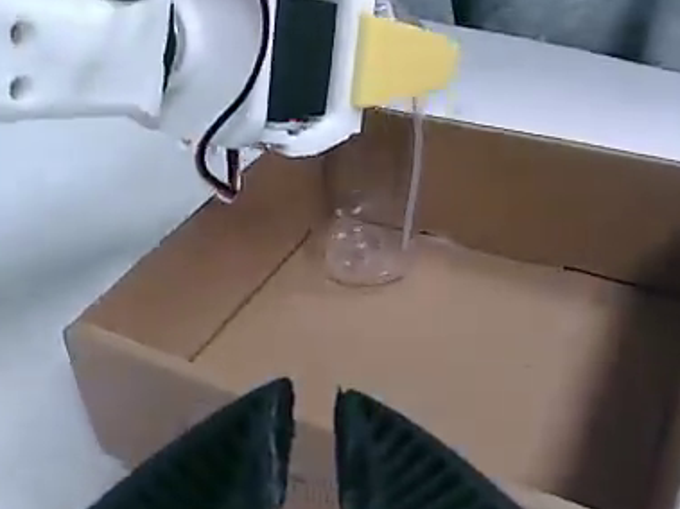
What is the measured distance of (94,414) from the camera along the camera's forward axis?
9.46 inches

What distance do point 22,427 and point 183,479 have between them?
0.177 m

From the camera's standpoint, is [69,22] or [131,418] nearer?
[69,22]

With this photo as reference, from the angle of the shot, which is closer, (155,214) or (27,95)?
(27,95)

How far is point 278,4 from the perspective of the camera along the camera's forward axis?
0.627 ft

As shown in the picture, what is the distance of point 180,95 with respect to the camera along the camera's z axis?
0.199 m

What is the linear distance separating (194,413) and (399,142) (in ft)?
0.464

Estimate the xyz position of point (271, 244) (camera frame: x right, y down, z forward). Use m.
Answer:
(-0.026, -0.004, 0.313)

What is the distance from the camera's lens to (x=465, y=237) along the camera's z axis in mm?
324

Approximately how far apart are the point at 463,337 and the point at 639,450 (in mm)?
71

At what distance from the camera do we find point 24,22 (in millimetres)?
150

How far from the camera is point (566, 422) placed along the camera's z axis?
25.9 cm

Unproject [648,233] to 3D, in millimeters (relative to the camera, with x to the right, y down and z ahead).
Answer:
(110, -7, 289)

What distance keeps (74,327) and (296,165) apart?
0.390ft

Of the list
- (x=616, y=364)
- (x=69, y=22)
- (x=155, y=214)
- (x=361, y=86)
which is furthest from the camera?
(x=155, y=214)

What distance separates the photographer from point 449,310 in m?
0.301

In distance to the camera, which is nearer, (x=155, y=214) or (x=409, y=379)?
(x=409, y=379)

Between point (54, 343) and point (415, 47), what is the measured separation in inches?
6.65

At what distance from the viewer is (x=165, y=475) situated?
0.358 ft

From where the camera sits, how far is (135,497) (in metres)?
0.104

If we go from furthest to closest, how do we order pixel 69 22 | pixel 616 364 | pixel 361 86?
pixel 616 364, pixel 361 86, pixel 69 22

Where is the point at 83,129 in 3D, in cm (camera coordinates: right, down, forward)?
(-13.1, -6.3, 42.1)

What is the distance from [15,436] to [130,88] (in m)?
0.140
